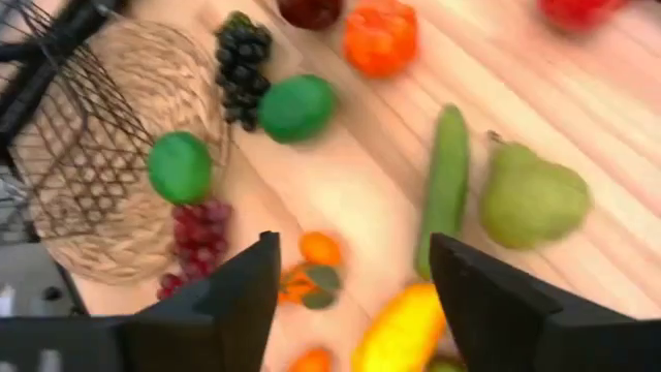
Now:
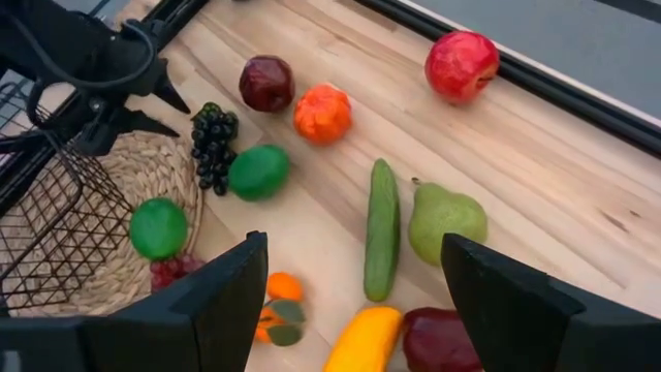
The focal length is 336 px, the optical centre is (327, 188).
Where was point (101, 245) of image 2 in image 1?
[121, 176]
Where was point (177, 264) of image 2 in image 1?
[202, 210]
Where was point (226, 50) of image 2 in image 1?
out of view
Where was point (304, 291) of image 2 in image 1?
[342, 255]
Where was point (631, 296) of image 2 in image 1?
out of view
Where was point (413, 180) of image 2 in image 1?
[490, 134]
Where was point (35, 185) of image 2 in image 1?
[46, 100]
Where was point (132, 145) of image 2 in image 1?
[147, 61]
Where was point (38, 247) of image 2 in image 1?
[58, 171]
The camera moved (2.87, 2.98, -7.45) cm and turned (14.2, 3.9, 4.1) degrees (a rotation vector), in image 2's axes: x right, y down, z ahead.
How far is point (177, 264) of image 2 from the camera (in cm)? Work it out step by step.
Match in image 1: (202, 210)
Lens distortion: small
Without the rotation = (202, 210) rotated by (-14.2, -3.9, -4.1) degrees = (173, 310)
Parallax in y = 310 − 264 = 46 px
Pixels from centre = 310 − 188 = 122 px
Depth = (focal length × move down − pixels from centre × move ahead) / parallax = (336 × 2.98 − 122 × (-7.45)) / 46 = (1001.28 − (-908.9)) / 46 = 1910.18 / 46 = 41.5 cm
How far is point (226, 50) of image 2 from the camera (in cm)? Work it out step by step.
Match in image 1: out of view, so can't triangulate
Depth ≈ 57.9 cm
